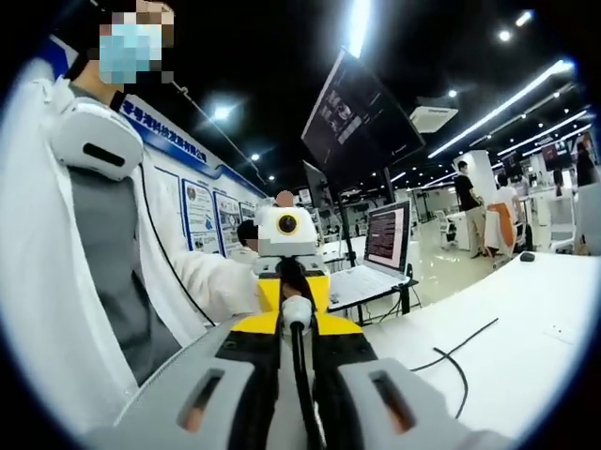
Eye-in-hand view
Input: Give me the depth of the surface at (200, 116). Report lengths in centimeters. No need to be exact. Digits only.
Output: 215
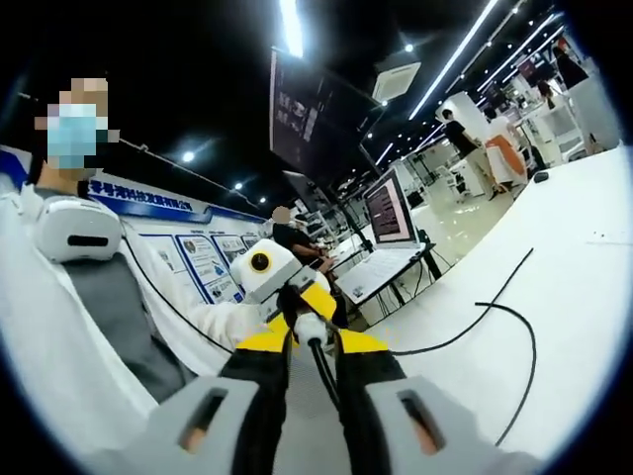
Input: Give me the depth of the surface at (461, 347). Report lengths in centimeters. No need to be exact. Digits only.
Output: 29
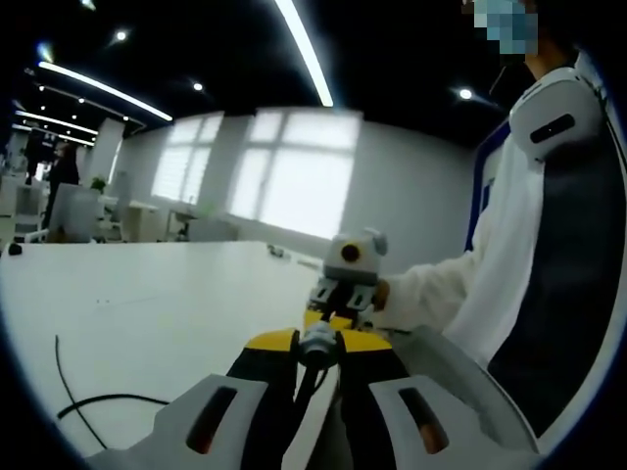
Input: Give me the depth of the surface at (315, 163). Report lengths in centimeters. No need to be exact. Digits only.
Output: 255
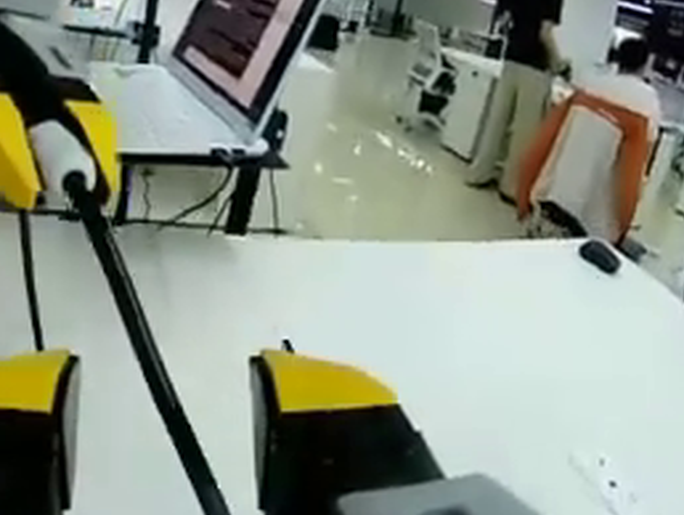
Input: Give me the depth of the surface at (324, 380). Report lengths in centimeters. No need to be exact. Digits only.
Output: 10
